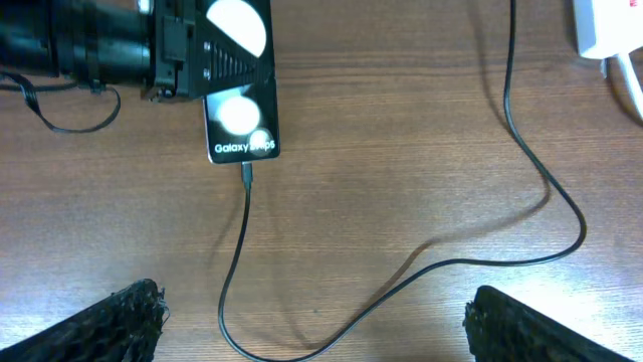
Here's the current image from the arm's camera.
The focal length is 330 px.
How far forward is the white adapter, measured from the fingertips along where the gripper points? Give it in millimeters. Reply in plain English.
The along-axis distance from the fingertips to the white adapter works out to 277 millimeters.
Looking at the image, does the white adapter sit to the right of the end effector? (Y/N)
Y
